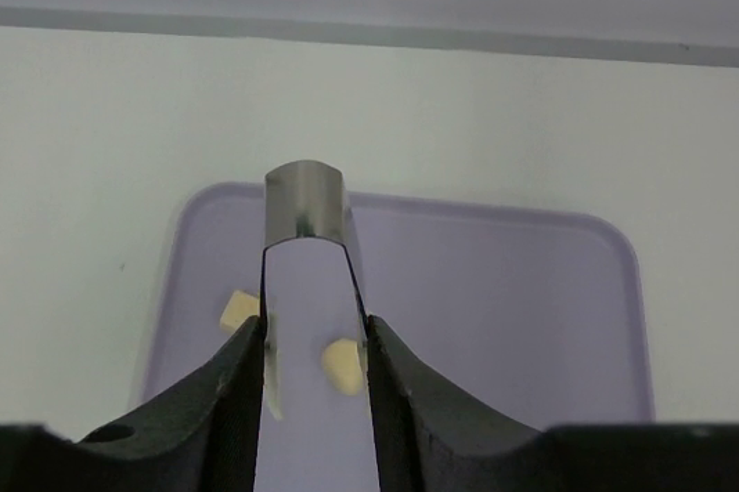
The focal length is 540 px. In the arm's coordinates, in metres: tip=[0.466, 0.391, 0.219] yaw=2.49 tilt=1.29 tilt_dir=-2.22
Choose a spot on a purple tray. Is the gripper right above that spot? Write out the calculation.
Purple tray: at (515, 303)
Going straight down, the gripper lands at: (323, 426)
Gap right in the image ≈ 0.127 m
Gap up in the image ≈ 0.076 m
Image right, in the arm's axes = (cos(yaw), sin(yaw)) = (cos(2.49), sin(2.49)) = (-0.795, 0.606)
Image up, in the arm's axes = (-sin(yaw), cos(yaw)) = (-0.606, -0.795)
Move = gap right × image right + gap up × image up = 0.127 × (-0.795, 0.606) + 0.076 × (-0.606, -0.795) = (-0.147, 0.017) m
New position = tip + move = (0.466, 0.391) + (-0.147, 0.017) = (0.319, 0.408) m
Length of the move = √((-0.147)² + 0.017²) = 0.148 m
Lined up (within 0.02 m)? 0.148 ≥ 0.02, so no
